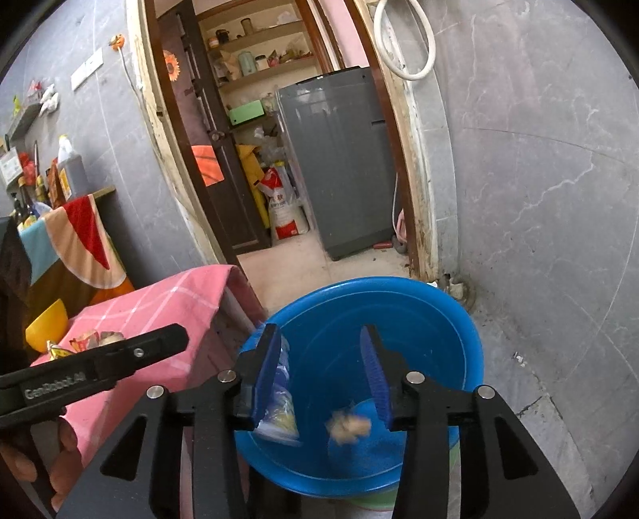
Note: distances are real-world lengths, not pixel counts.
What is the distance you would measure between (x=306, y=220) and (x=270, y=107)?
892 millimetres

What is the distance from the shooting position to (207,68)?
1.030 metres

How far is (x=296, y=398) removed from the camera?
328 millimetres

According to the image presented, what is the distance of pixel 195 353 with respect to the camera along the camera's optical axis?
204 millimetres

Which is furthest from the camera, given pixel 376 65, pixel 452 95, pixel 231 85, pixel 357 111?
pixel 231 85

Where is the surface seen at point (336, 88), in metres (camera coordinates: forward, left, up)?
(0.831, -0.081, 0.745)

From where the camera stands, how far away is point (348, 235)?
1.162 metres

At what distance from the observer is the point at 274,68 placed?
140.4 cm

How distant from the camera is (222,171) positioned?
1351 millimetres

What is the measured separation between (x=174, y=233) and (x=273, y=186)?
93.4 centimetres

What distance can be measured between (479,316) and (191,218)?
3.188ft

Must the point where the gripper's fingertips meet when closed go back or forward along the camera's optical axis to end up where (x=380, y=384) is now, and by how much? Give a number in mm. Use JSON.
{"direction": "back", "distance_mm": 49}

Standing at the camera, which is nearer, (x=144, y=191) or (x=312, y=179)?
(x=144, y=191)

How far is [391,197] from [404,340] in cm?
90.1

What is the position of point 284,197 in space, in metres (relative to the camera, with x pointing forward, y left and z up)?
(1.553, 0.211, 0.446)

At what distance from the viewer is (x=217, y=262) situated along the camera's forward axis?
29.82 inches

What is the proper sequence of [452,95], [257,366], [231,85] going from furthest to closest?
[231,85], [452,95], [257,366]

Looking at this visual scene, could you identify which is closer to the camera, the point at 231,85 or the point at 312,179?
the point at 312,179

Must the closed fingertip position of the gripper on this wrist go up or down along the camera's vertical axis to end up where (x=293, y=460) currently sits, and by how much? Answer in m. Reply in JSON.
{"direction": "down", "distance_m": 0.156}

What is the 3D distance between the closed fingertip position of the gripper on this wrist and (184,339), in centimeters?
8.6

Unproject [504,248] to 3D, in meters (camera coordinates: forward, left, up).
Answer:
(0.518, -0.502, 0.048)

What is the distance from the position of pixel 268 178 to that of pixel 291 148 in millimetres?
547

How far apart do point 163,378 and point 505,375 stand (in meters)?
0.740

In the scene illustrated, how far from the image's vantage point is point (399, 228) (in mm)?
1088

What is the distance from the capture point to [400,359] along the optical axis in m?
0.088

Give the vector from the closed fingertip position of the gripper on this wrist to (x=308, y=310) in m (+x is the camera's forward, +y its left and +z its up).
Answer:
(0.208, 0.013, -0.025)
